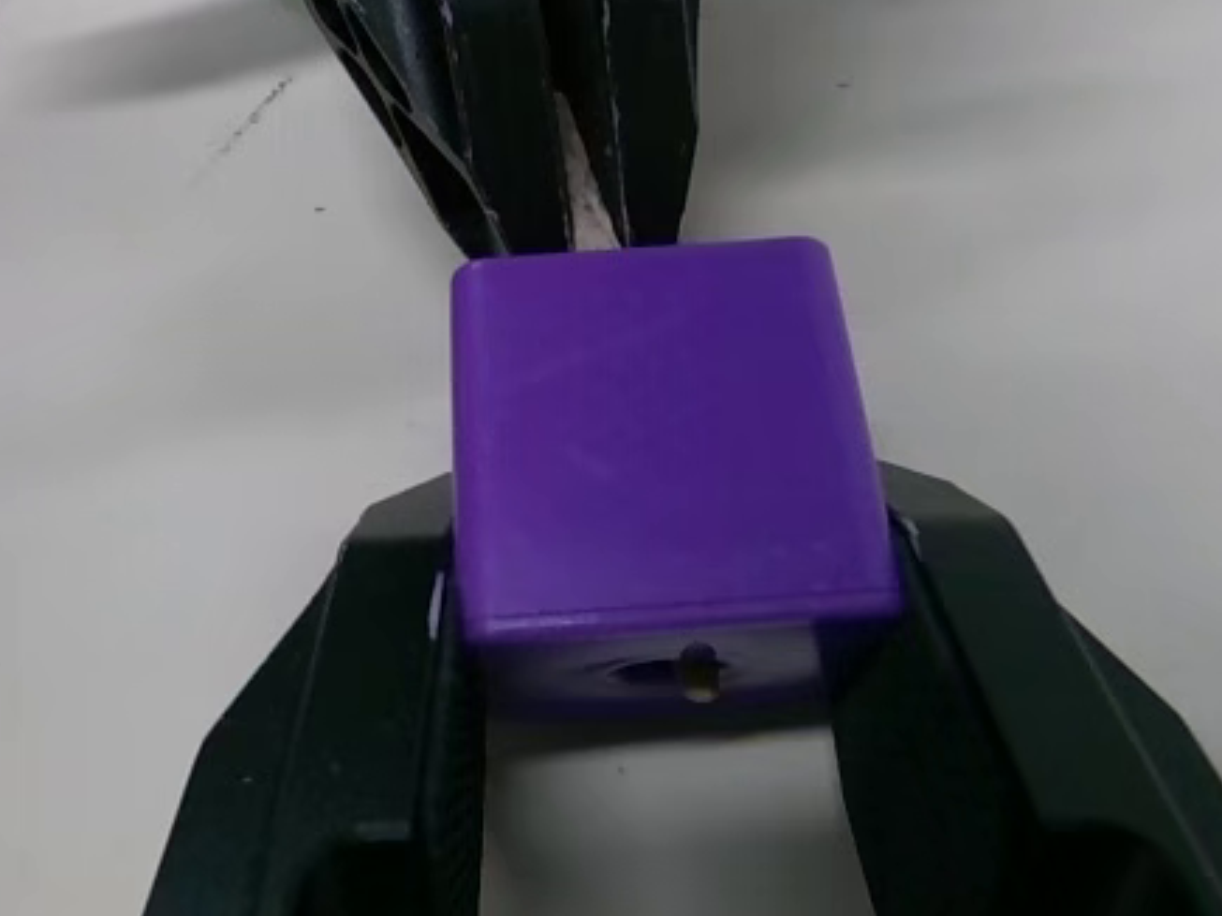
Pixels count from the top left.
Edge to edge, the purple plastic block spans 1.1 inches.
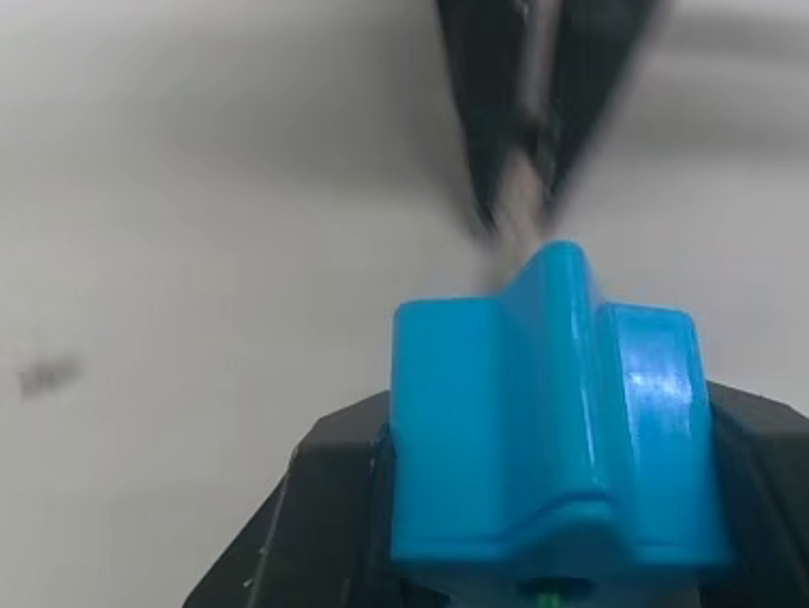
Edge to edge, the blue block spans 1.2 inches.
